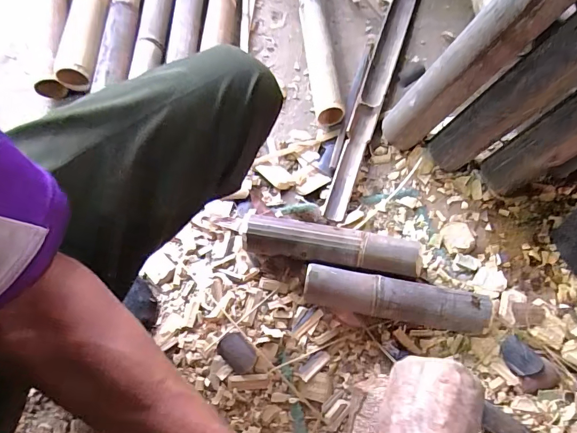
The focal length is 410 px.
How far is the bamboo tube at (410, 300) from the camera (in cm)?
59.1
